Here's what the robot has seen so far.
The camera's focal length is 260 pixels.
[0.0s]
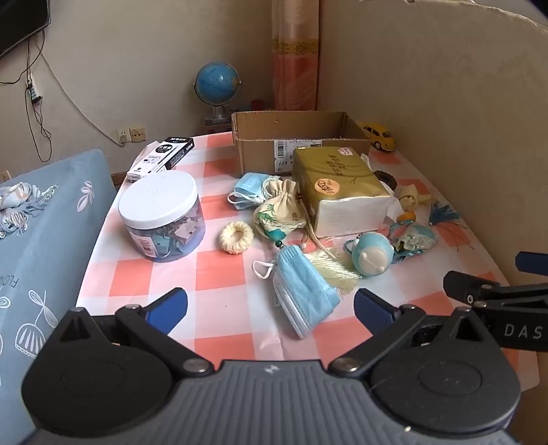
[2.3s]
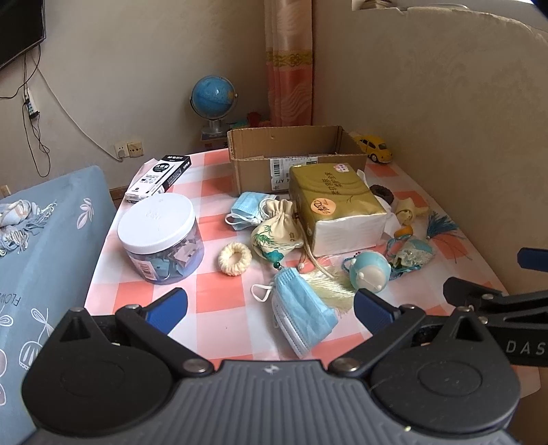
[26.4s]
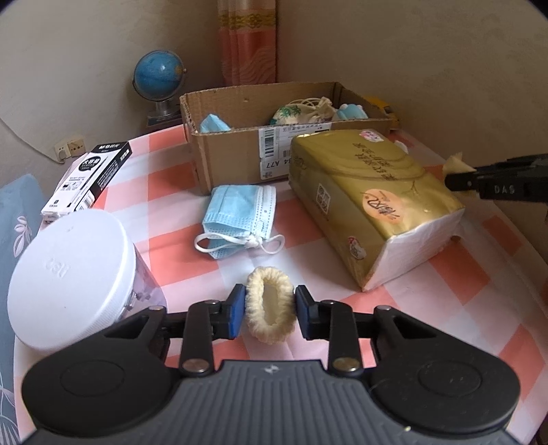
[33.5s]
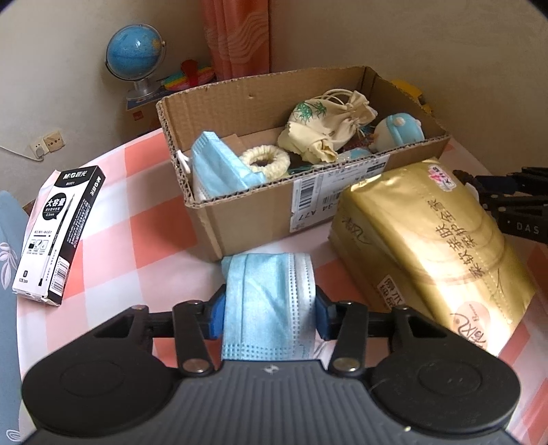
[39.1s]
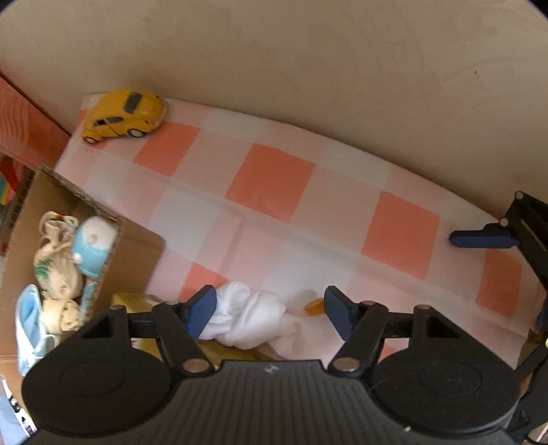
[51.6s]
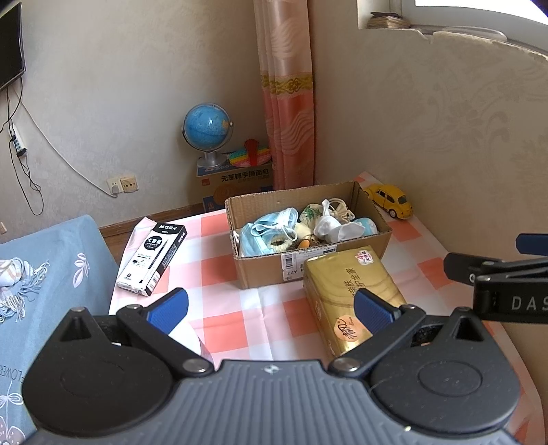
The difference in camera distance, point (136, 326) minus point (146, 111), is -92.2 cm.
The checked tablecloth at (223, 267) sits 39.3 cm from the camera.
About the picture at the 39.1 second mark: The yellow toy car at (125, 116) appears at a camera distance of 20.2 cm.
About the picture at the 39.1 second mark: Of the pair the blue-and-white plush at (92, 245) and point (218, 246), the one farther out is point (218, 246).
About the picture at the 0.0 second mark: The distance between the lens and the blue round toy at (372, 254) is 24.2 cm.
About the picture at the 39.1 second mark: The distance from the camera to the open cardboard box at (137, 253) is 15.9 cm.
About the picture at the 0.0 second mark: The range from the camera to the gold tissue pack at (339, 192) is 28.1 cm.
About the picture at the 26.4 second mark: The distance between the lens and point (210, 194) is 24.7 cm.
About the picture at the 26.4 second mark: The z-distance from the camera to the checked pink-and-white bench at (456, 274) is 18.0 cm.
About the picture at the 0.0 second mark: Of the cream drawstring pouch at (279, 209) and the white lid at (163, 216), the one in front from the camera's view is the white lid.
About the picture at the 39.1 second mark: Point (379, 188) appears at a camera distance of 18.8 cm.
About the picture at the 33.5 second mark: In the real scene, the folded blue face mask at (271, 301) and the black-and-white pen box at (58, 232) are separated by 20.6 cm, point to point.
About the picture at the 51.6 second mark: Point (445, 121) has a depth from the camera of 31.8 cm.
